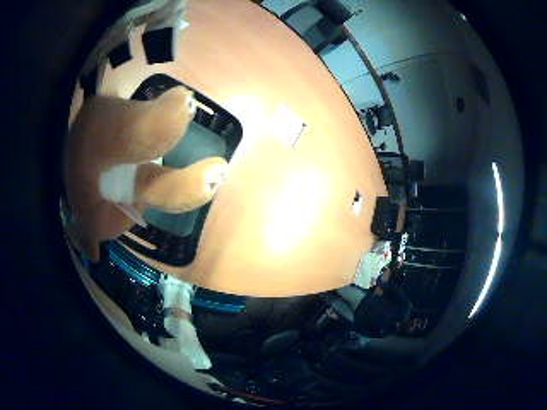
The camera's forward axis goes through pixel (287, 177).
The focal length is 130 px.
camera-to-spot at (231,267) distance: 35.9 centimeters.
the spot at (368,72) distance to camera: 170.0 centimeters.
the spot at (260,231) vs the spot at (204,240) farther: The spot at (260,231).
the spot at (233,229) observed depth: 38.0 centimeters.
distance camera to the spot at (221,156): 36.8 centimeters.
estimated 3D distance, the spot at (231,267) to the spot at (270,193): 30.7 centimeters.
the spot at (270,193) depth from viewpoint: 47.2 centimeters.
